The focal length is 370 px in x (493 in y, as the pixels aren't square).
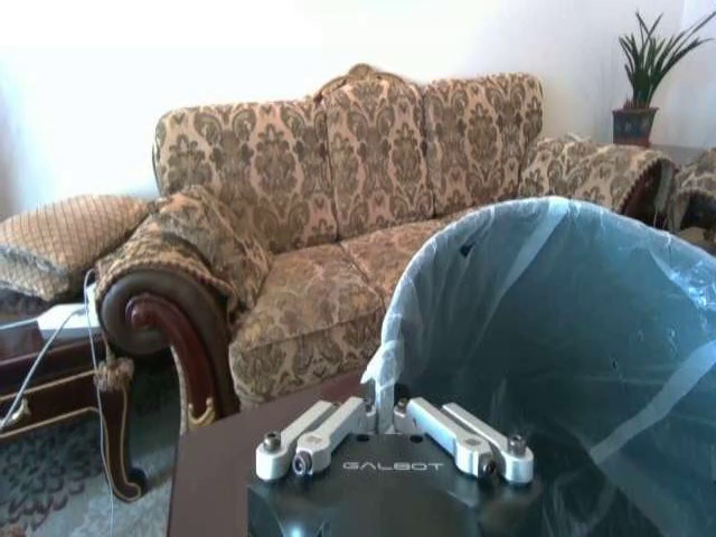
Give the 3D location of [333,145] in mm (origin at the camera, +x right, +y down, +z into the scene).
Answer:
(-140, -453, 1784)

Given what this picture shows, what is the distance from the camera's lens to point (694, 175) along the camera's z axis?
1.518 m

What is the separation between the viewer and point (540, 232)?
0.244 metres

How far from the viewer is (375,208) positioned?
1851 mm

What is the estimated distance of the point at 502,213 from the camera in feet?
0.785

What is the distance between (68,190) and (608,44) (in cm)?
338.9

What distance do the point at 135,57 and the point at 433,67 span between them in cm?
157.3

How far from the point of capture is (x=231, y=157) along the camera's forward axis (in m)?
1.613

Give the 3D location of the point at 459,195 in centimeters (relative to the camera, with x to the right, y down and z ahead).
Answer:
(52.9, -30.4, 198.6)

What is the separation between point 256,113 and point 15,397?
3.740ft

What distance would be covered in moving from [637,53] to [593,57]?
0.249 m

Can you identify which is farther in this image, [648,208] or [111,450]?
[648,208]

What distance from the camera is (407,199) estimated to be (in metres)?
1.906

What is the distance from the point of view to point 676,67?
2.853 m

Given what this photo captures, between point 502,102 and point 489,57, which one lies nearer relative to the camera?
point 502,102

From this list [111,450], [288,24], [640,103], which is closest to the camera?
[111,450]

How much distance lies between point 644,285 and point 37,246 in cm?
167.6

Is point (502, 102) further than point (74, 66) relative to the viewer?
Yes

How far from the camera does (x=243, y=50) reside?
1.824m

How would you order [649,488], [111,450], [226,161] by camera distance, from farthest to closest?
[226,161], [111,450], [649,488]

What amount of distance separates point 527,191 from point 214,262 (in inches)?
66.60

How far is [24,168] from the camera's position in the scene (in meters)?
1.628

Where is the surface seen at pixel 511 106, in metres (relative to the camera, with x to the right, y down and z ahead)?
(0.840, -0.685, 2.040)
